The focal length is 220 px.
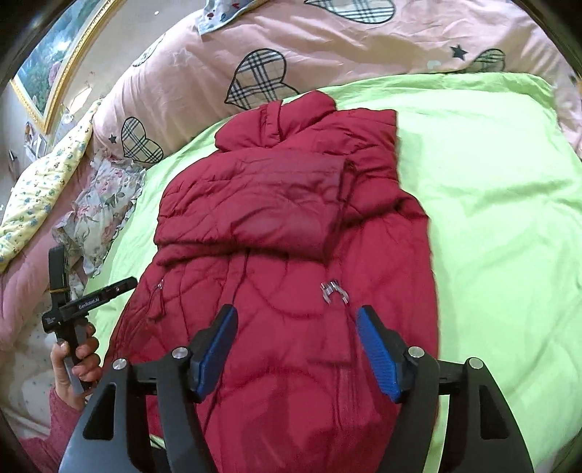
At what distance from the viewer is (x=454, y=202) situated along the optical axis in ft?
0.695

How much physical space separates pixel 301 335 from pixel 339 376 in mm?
53

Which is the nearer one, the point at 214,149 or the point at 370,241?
the point at 370,241

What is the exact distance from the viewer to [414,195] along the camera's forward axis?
0.244 metres

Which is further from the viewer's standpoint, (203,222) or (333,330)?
(203,222)

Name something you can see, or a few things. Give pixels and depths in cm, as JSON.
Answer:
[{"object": "red padded jacket", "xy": [291, 218], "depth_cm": 23.4}]

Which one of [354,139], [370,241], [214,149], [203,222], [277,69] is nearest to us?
[370,241]

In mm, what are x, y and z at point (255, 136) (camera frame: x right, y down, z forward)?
(-77, -223, 403)

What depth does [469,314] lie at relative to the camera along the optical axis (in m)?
0.150

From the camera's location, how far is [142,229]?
51.2 cm

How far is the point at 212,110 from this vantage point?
479 mm

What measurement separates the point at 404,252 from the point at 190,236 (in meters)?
0.276

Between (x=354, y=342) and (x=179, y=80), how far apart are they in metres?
0.643

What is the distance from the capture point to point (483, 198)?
0.193 metres

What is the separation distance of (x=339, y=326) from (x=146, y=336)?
278 millimetres

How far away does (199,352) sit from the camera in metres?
0.074

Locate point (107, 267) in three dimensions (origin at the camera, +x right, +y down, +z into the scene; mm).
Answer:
(-605, 63, 534)

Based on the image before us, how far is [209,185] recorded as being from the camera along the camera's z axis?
0.310 m
